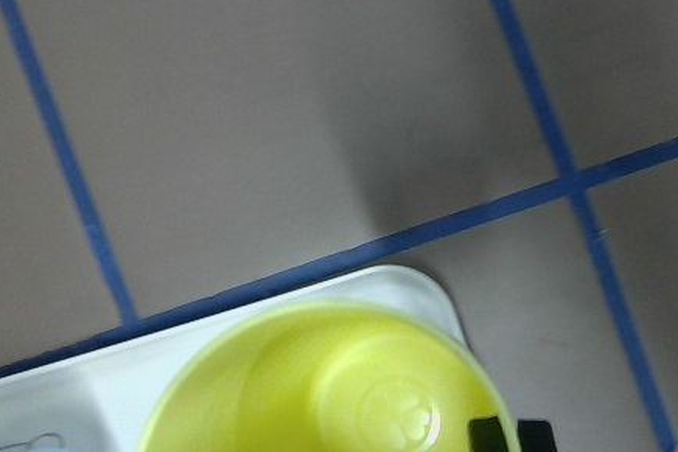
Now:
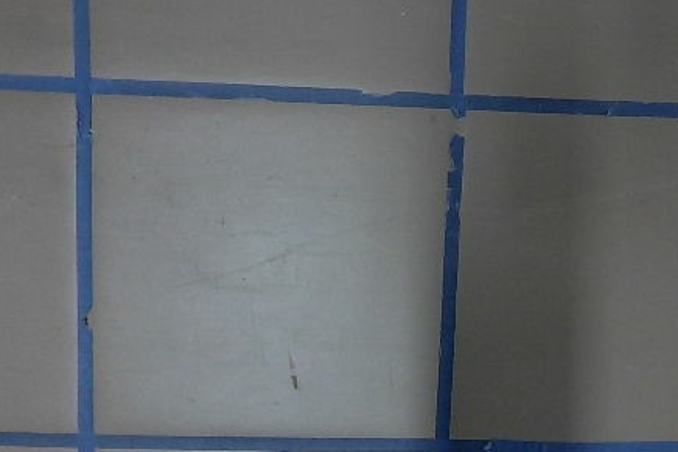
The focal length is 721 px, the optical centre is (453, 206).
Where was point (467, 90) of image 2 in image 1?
out of view
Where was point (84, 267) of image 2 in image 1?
[639, 399]
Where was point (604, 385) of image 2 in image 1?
out of view
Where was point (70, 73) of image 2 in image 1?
[550, 174]
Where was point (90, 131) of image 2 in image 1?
[595, 233]
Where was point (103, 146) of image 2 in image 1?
[615, 246]
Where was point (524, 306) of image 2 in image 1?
out of view
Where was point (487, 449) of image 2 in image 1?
out of view
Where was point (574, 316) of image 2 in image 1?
out of view
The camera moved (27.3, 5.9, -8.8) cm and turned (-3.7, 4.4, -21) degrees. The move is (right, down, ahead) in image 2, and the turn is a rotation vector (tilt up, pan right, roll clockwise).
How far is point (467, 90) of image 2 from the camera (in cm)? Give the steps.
In image 1: out of view, so can't triangulate
Estimated depth: about 47.6 cm
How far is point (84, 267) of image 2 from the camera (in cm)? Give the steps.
In image 1: (639, 399)
Lens distortion: small
Without the rotation = (639, 399) rotated by (3.7, -4.4, 21) degrees = (509, 391)
Shift in x = 509 - 84 = 425 px
Pixels from centre = 509 - 453 = 56 px
Depth = (focal length * move right - pixels from centre * move ahead) / shift = (721 * 27.3 - 56 * (-8.8)) / 425 = (19683.3 - (-492.8)) / 425 = 20176.1 / 425 = 47.5 cm
